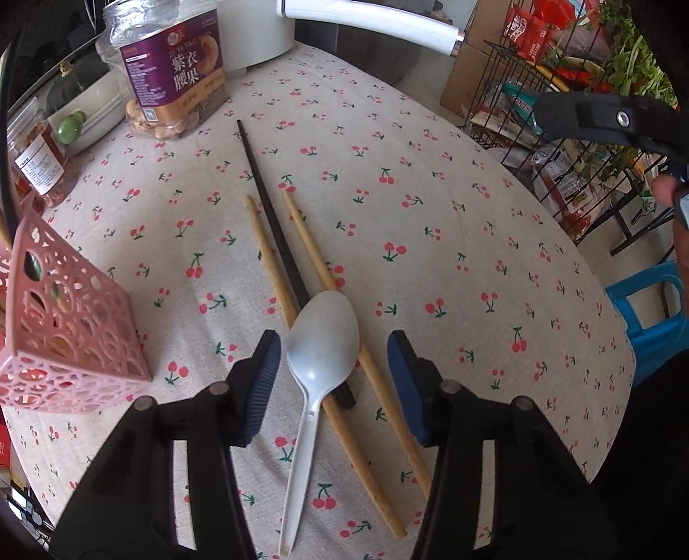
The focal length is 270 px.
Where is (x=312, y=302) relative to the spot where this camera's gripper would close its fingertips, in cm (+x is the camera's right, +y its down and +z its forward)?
(-1.0, -1.9, 0.4)

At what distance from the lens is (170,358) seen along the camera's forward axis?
4.87 inches

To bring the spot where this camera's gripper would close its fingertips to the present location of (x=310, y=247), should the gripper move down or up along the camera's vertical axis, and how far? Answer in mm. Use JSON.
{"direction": "up", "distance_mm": 49}

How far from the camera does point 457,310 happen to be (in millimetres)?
148

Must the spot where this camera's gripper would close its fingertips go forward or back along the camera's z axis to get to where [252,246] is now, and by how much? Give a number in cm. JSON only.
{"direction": "forward", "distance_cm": 2.7}

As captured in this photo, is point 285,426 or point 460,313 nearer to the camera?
point 285,426

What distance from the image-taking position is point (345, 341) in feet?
0.40

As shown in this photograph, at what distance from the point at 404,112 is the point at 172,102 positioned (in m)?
0.22

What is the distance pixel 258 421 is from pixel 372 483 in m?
0.08

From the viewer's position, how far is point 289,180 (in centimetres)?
18.2

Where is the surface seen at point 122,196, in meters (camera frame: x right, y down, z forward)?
(-0.178, -0.063, 0.166)

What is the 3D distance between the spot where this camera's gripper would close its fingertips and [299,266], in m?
0.05

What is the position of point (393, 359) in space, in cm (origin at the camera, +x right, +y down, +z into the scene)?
(2.5, 3.7, 10.3)

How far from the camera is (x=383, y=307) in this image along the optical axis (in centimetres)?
14.7

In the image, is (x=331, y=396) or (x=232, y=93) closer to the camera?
(x=331, y=396)

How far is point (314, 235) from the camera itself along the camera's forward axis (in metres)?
0.16

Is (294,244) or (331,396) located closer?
(331,396)

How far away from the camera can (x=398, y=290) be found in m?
0.15

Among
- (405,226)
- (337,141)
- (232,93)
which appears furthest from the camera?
(232,93)

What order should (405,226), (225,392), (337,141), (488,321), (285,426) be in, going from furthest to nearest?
(337,141) > (405,226) > (488,321) > (285,426) > (225,392)

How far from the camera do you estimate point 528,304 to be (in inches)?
5.95

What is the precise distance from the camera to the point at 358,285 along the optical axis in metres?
0.15

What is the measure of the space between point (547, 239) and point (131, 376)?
0.31m

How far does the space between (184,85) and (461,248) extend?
0.850 ft

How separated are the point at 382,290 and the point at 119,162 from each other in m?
0.27

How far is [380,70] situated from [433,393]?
2.676 feet

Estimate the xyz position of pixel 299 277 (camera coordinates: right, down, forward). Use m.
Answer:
(-0.019, 0.004, 0.147)
